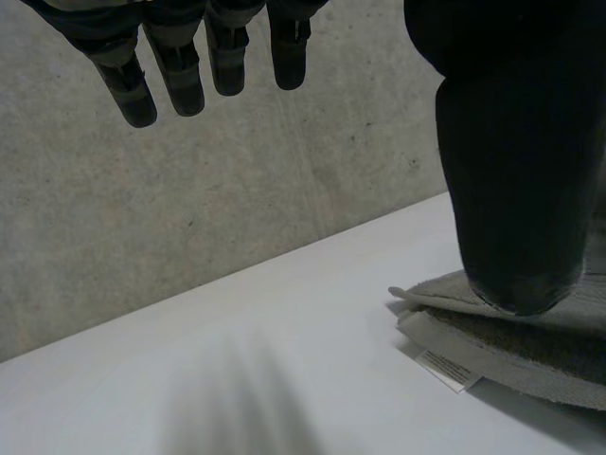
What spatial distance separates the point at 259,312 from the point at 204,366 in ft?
0.322

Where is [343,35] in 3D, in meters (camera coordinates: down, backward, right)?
(-0.329, -0.623, 0.066)

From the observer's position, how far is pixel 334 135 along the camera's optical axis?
64.5 cm

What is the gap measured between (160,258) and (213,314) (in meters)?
0.173

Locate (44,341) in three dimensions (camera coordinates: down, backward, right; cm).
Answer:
(16.2, -53.8, -37.8)

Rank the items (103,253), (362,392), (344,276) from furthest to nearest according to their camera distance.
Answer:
(103,253), (344,276), (362,392)

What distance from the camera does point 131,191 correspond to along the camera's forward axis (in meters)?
0.549

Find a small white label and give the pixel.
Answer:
(450,368)

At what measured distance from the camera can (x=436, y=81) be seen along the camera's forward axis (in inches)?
27.50

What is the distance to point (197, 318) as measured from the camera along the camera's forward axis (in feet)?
1.513

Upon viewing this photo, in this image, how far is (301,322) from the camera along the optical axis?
0.365 meters

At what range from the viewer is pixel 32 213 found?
509 millimetres

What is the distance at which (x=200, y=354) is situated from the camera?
1.186 feet

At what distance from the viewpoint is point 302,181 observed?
0.637 meters

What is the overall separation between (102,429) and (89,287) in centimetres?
31.3

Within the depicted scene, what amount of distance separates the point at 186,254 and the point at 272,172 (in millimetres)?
192

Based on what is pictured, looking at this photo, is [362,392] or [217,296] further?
[217,296]

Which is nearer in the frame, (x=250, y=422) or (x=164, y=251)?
(x=250, y=422)
